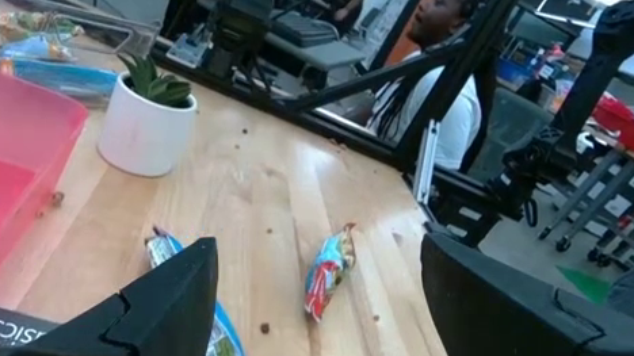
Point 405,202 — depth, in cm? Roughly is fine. approx. 68 centimeters
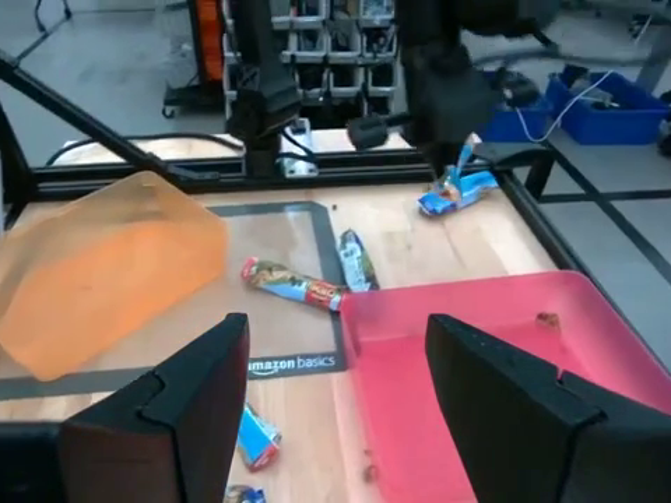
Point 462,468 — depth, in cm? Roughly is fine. approx. 39 centimeters
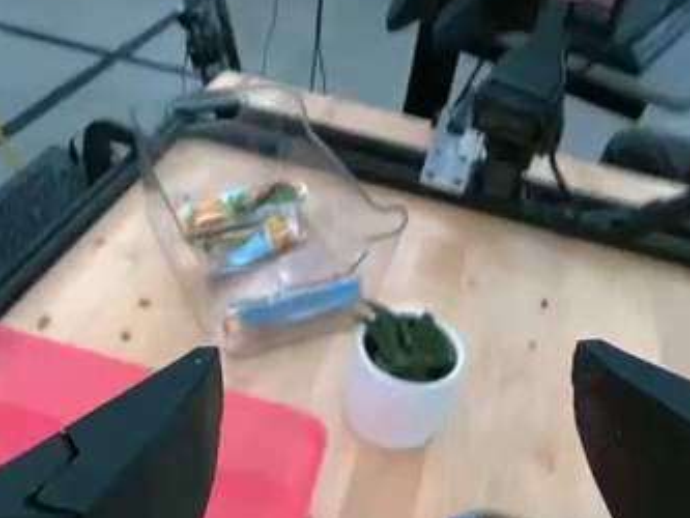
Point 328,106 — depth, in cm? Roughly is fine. approx. 88 centimeters
